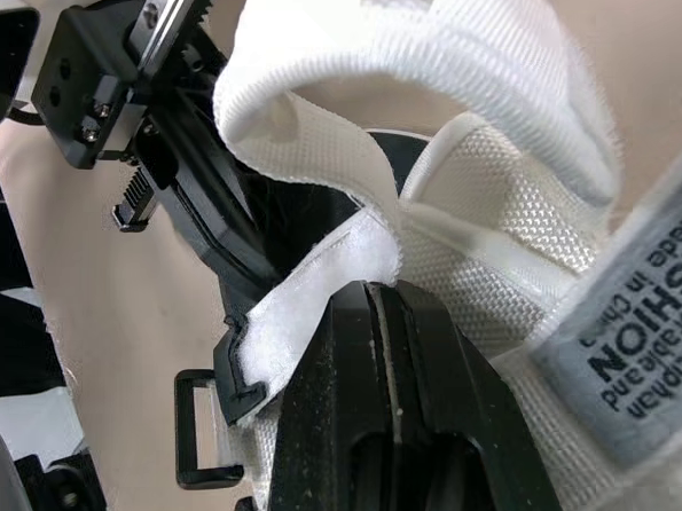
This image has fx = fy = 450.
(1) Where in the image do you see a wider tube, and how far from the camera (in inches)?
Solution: Can't see any wider tube.
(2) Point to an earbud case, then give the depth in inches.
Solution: Earbud case not visible.
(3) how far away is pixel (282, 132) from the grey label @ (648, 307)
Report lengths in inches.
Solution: About 2.5 inches.
